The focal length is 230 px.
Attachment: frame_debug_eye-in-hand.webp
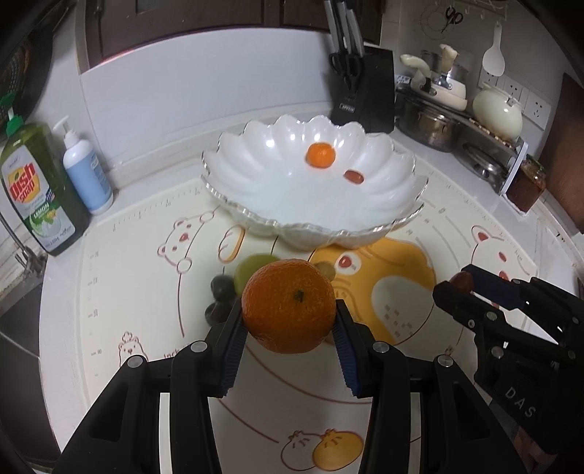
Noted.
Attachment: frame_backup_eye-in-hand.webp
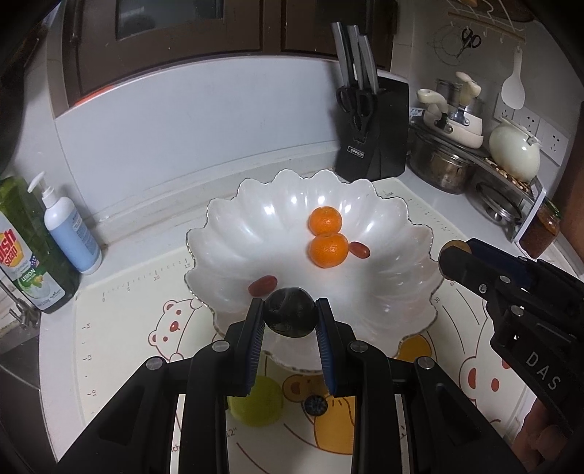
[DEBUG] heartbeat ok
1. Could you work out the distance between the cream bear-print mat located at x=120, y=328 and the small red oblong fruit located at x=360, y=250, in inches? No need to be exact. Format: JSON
{"value_in": 13}
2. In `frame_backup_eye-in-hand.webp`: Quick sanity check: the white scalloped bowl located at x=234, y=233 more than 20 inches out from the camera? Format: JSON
{"value": false}
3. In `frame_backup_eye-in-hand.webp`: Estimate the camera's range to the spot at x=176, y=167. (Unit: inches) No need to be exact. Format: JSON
{"value_in": 13}
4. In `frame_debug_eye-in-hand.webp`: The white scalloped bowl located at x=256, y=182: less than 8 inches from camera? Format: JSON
{"value": false}
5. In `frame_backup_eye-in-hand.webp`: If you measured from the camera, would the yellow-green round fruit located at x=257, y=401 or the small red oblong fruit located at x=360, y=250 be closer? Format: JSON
{"value": "yellow-green round fruit"}
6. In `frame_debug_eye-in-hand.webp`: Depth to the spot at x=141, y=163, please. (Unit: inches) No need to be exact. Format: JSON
{"value_in": 13}
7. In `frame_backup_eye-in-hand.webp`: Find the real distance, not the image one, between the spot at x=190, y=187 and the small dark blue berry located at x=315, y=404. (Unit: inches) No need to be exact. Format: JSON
{"value_in": 14}
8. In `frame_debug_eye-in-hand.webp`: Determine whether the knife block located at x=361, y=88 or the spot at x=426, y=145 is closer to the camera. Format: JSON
{"value": "knife block located at x=361, y=88"}
